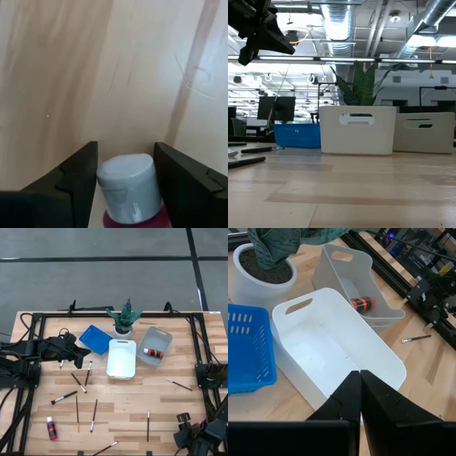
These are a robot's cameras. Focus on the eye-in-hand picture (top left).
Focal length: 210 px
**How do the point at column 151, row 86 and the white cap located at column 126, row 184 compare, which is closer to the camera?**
white cap located at column 126, row 184

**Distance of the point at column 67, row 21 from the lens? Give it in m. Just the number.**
0.099

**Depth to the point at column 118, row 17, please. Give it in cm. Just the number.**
9.9

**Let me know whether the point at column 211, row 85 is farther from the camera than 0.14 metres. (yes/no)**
No

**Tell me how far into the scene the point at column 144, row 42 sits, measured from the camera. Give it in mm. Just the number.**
102

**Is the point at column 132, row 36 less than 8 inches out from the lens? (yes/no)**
Yes

